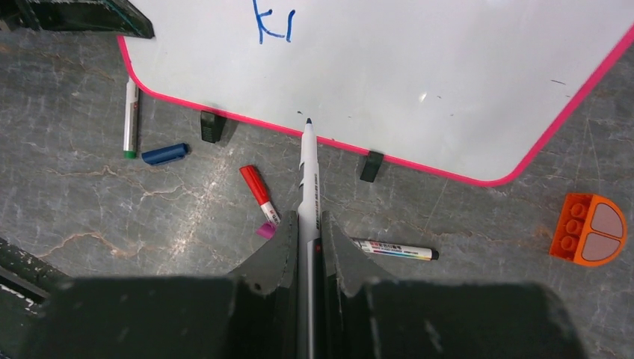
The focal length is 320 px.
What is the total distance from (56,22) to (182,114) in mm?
114

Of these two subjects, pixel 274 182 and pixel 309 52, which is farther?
pixel 274 182

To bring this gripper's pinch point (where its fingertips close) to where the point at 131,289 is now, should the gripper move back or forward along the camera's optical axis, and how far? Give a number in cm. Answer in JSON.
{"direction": "back", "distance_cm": 11.7}

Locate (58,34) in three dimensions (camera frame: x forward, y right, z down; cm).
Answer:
(31.9, -25.7, -14.6)

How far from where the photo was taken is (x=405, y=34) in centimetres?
21.3

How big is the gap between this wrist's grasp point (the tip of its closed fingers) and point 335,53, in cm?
13.8

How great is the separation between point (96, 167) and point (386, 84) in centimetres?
28.9

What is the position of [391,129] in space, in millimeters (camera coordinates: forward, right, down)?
(264, 62, -42)

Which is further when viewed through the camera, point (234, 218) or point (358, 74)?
point (234, 218)

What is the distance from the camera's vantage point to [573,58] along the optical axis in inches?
7.84

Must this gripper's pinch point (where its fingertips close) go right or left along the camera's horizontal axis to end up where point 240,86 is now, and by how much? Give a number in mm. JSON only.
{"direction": "left", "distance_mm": 62}

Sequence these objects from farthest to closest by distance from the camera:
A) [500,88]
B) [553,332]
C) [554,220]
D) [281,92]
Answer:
[554,220]
[281,92]
[500,88]
[553,332]

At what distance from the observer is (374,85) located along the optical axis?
242 millimetres

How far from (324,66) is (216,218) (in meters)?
0.18

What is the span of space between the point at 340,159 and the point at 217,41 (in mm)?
149

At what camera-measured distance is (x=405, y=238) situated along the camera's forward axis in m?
0.32

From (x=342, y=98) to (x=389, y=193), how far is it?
0.362 feet

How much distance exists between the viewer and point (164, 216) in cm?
31.8

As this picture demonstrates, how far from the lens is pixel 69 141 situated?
319 millimetres

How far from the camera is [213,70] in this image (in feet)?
0.88

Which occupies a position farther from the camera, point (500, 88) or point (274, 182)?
point (274, 182)

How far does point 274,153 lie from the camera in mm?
317

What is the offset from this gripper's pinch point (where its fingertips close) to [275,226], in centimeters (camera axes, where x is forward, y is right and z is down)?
(15.4, -3.6, 2.6)

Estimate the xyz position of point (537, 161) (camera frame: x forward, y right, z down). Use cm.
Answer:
(31.4, 21.7, -1.9)

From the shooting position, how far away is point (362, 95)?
250 mm

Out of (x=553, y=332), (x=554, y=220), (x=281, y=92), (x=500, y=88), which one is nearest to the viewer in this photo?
(x=553, y=332)

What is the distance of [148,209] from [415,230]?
26.4 centimetres
